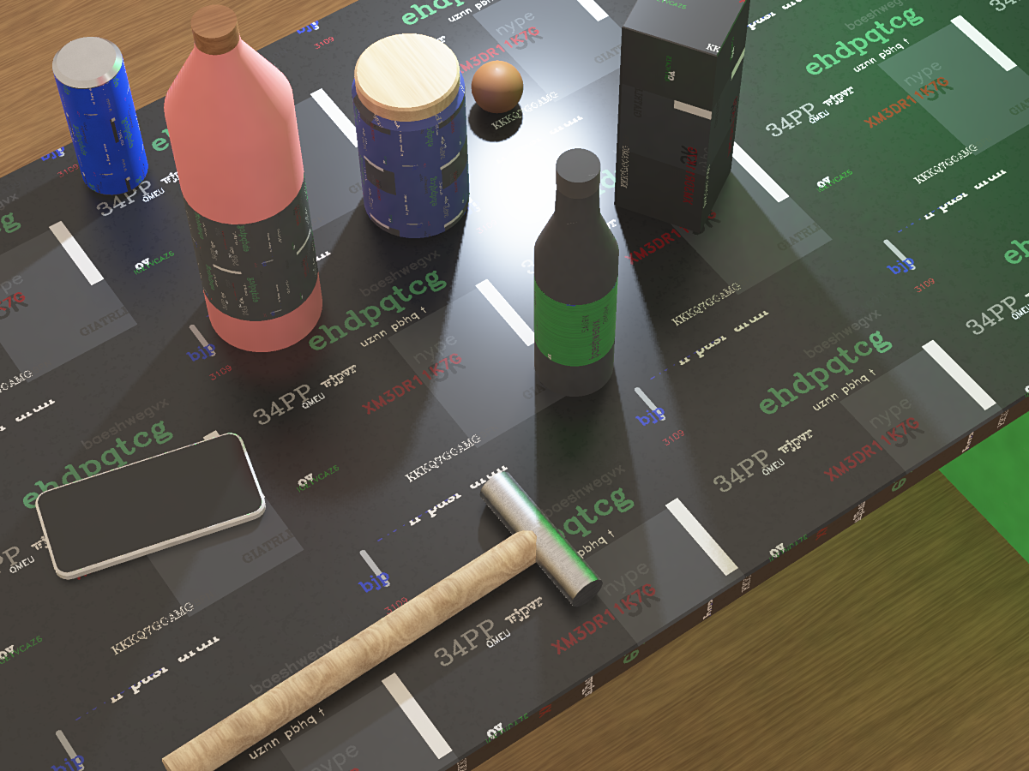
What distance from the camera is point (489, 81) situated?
1.709 meters

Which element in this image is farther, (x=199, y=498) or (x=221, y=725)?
(x=199, y=498)

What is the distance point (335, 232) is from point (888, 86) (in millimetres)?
476

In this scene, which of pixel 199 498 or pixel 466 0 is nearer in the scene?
pixel 199 498

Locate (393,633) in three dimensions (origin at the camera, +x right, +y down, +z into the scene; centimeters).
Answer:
(-8.3, 16.9, 144.4)

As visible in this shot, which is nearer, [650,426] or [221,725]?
[221,725]

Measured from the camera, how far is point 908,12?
1.801m

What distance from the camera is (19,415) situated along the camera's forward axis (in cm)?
157.7

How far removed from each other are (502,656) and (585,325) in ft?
0.795

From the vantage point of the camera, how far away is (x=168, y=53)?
2834 mm

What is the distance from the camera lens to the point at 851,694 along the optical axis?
2289mm

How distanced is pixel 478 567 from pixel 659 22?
16.21 inches

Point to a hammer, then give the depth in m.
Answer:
(404, 625), 1.447 m

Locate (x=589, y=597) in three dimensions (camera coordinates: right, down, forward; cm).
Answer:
(5.2, 14.9, 147.9)

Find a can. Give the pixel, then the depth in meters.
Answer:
[100,115], 1.614 meters

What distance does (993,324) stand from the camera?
161.5 cm

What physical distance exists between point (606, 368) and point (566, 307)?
0.098m

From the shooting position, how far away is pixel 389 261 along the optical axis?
165.5cm

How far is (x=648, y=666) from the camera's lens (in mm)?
2311
